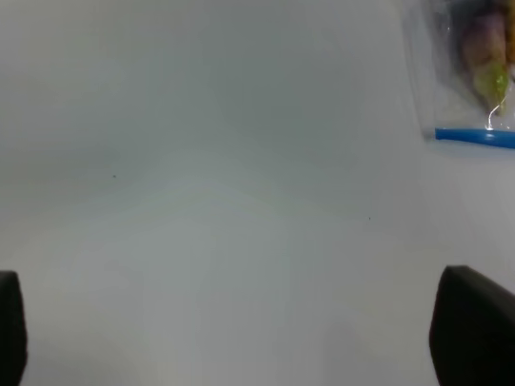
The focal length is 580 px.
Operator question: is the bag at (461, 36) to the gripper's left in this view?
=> no
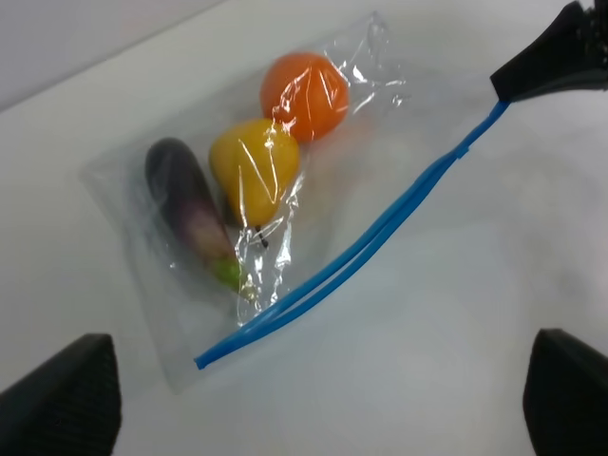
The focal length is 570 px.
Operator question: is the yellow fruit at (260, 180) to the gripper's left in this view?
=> yes
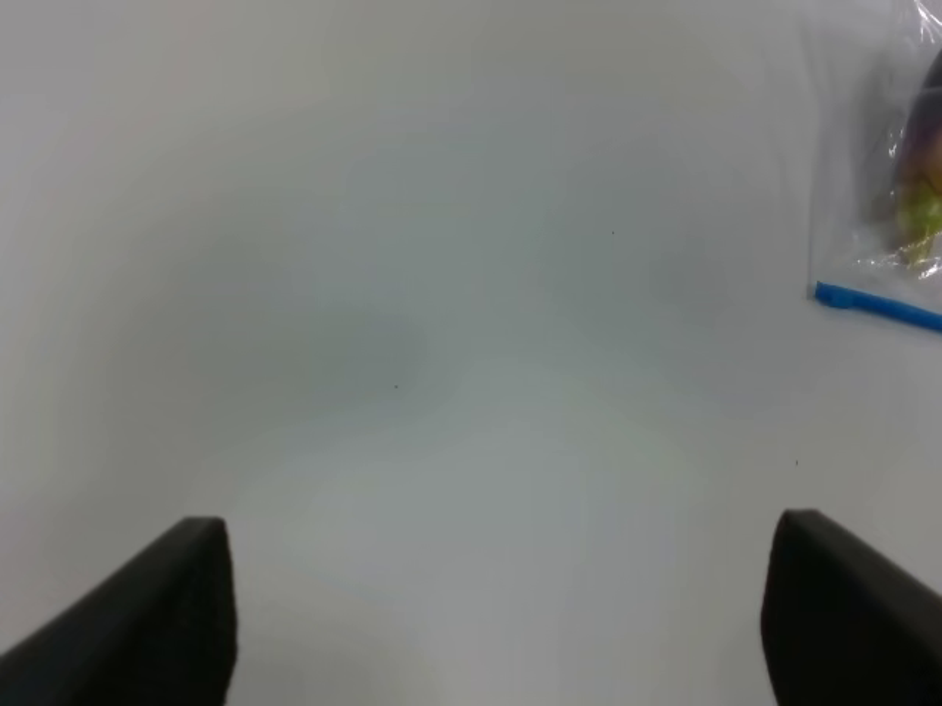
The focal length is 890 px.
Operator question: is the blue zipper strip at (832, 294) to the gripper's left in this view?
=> no
